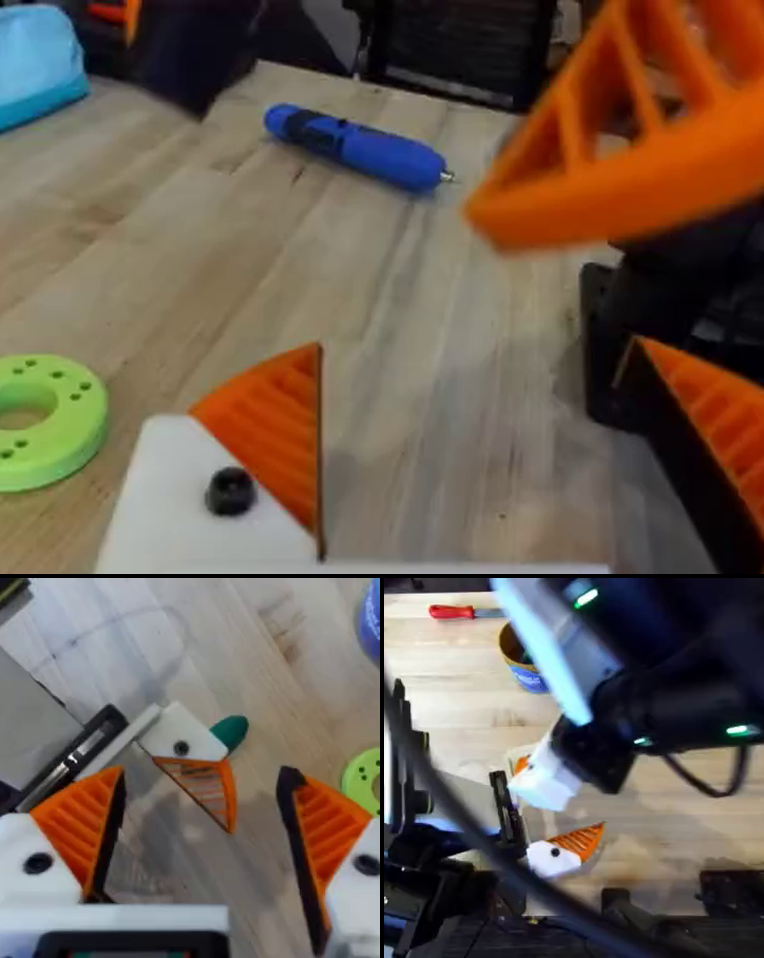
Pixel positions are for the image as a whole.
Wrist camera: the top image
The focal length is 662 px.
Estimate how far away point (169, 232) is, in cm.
54.6
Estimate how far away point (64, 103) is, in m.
0.728
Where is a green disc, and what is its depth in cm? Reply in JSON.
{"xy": [17, 420], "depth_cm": 36.2}
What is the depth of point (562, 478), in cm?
38.1
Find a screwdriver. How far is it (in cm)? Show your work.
Position in the image: (352, 148)
Edges: (265, 111), (454, 182)
Size in pixels = sqrt((454 - 265)^2 + (182 - 111)^2) = 202 px
True size ≈ 21.5 cm
Distance = focal length * true size / size in pixels = 662 * 21.5 / 202 = 70.5 cm
